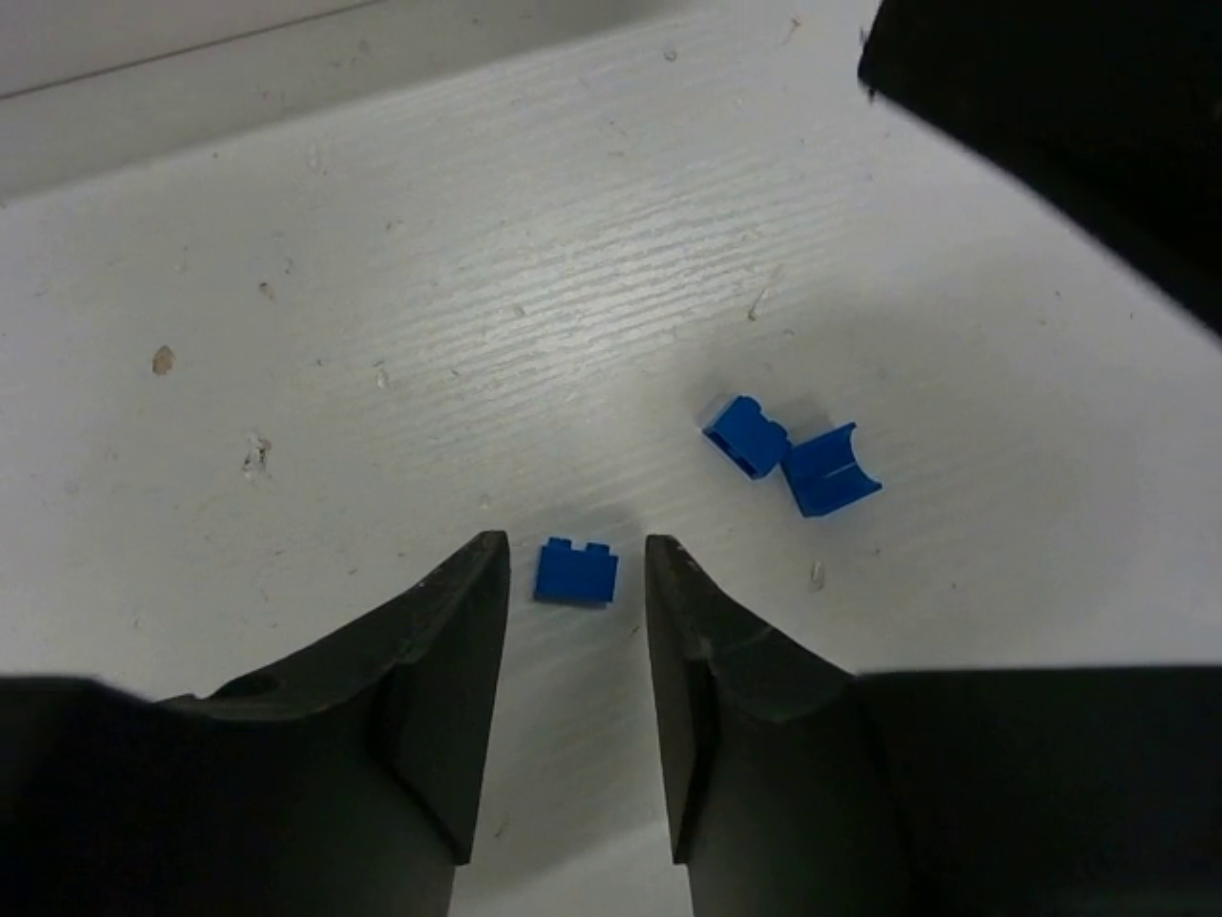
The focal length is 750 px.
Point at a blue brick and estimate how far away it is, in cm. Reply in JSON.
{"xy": [575, 577], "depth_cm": 15.1}
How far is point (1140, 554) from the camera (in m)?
0.179
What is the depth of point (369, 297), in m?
0.156
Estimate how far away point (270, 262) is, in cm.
15.3
